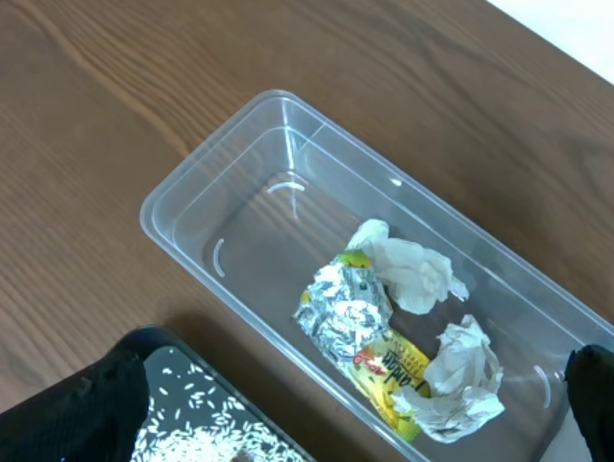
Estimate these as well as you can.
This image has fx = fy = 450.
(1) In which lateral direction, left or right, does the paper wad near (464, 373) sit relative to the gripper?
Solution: That's right.
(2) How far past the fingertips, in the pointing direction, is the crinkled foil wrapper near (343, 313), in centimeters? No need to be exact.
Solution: Looks like 18 cm.
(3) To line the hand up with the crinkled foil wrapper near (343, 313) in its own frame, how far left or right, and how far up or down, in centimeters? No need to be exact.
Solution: Move the gripper 1 cm left and 13 cm down.
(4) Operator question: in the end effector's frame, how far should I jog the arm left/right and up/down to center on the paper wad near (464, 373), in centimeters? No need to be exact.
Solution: The sideways and vertical offset from the gripper's axis to the paper wad near (464, 373) is 8 cm right and 17 cm down.
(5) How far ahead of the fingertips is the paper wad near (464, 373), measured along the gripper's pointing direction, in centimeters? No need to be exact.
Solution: The paper wad near (464, 373) is 16 cm ahead.
